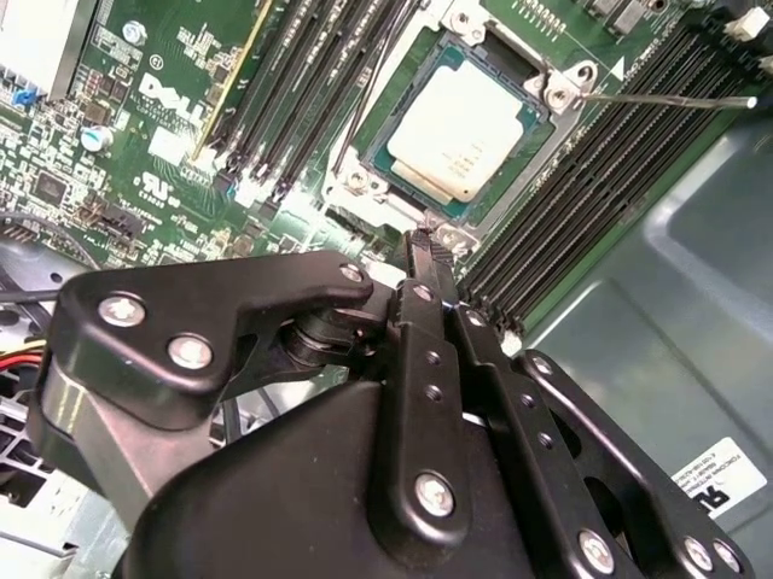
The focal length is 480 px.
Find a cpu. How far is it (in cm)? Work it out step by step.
Position in the image: (465, 127)
Opposite edges: (425, 178), (494, 82)
Apparent size = √((494 - 425)² + (178 - 82)²) = 118 px
Actual size ≈ 4.4 cm
Distance from the camera = focal length × actual size / apparent size = 480 × 4.4 / 118 = 17.9 cm
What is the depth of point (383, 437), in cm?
7.4
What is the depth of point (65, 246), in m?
0.22
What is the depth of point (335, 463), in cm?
7.0
